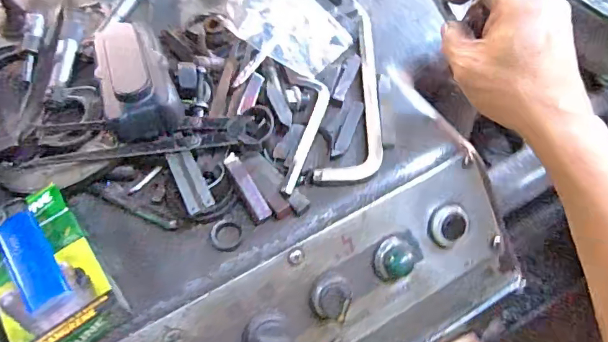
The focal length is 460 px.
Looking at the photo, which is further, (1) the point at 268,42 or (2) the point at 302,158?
(1) the point at 268,42

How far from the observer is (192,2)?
43.6 cm

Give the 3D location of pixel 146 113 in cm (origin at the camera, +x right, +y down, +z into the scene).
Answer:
(-10.4, -3.8, 30.5)

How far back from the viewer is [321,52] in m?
0.385

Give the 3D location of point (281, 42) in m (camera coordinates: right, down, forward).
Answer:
(-0.019, -0.106, 0.378)

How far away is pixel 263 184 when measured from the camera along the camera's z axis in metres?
0.307

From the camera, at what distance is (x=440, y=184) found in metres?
0.328

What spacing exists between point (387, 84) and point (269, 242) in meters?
0.159

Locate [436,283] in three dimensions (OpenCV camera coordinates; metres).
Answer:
(0.097, 0.082, 0.335)

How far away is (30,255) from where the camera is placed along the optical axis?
266mm

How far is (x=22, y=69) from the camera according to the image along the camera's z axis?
0.378 meters

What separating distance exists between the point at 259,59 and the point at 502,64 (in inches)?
7.12

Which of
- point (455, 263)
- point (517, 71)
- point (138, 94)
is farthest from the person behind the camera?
point (455, 263)

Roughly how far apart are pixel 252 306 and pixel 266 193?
0.072m

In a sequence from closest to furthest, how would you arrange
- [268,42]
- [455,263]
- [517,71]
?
[517,71], [455,263], [268,42]

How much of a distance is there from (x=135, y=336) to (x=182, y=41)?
0.224m

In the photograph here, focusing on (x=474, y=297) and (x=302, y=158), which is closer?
(x=302, y=158)

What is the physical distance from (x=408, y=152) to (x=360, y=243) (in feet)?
0.244

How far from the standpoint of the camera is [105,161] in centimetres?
32.0

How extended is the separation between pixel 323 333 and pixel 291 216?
3.20 inches

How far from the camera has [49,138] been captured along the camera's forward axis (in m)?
0.332

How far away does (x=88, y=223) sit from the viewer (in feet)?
0.987

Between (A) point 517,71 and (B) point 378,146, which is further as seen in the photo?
(B) point 378,146
